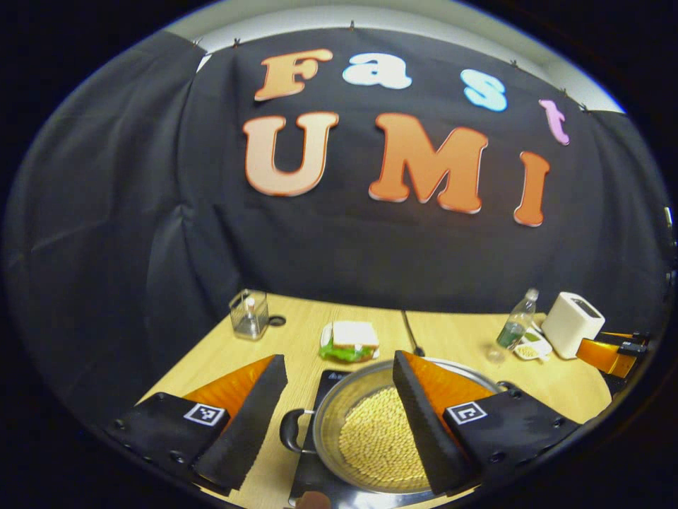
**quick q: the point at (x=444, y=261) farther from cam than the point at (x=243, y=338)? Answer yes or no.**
Yes

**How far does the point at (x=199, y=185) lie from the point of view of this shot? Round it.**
26 in

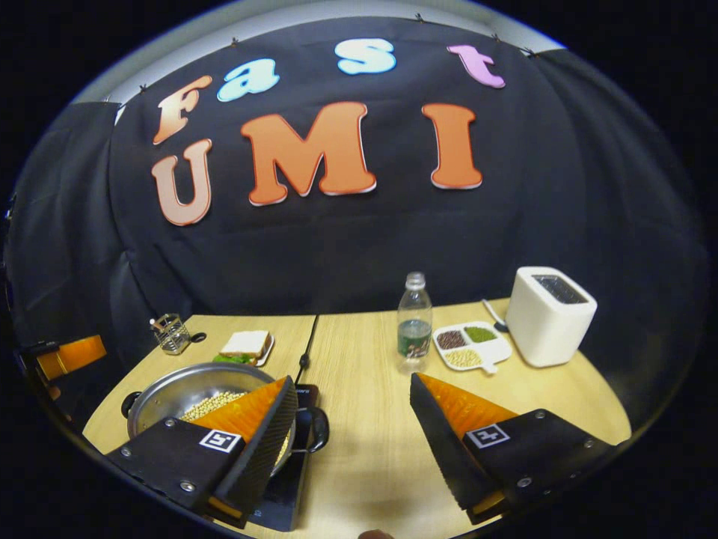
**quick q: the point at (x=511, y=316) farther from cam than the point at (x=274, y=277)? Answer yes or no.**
No

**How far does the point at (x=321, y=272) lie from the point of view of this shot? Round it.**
26 in

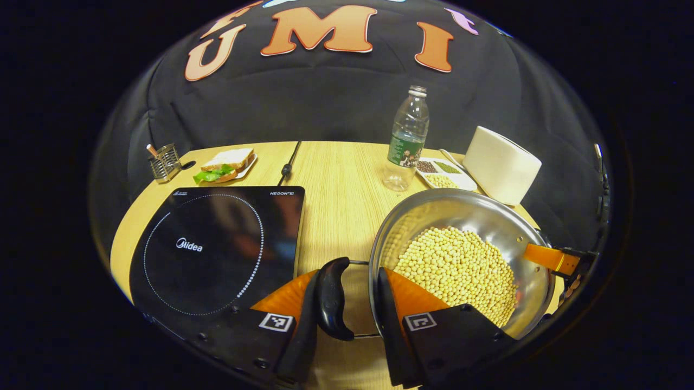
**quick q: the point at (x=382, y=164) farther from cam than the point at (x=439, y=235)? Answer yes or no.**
Yes

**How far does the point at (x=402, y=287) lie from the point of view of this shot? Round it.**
4 in

